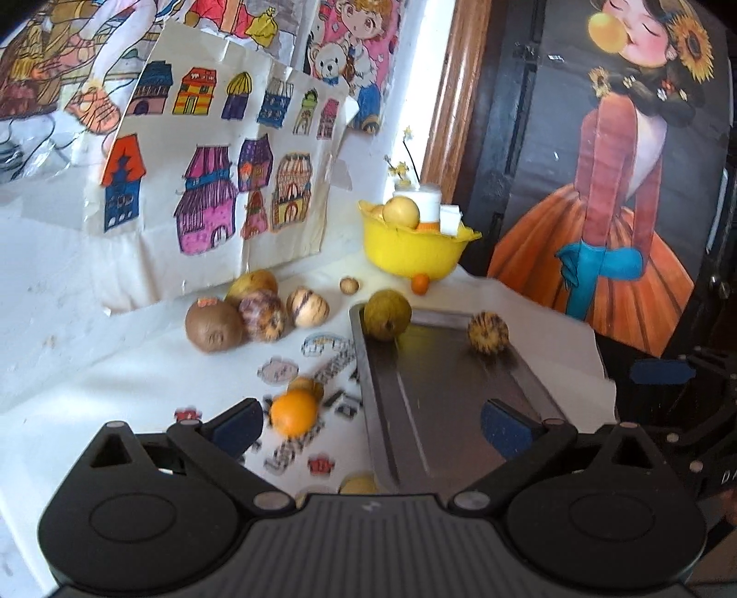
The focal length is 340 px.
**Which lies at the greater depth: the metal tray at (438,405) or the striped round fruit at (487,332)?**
striped round fruit

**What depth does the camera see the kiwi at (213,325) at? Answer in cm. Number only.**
28.1

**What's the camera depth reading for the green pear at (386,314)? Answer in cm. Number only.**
36.0

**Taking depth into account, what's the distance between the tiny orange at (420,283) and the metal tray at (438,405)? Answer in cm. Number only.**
25.6

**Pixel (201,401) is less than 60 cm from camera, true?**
Yes

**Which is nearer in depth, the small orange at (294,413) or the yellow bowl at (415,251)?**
small orange

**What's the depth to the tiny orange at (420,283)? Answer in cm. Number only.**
52.3

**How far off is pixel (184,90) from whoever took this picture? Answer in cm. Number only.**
21.5

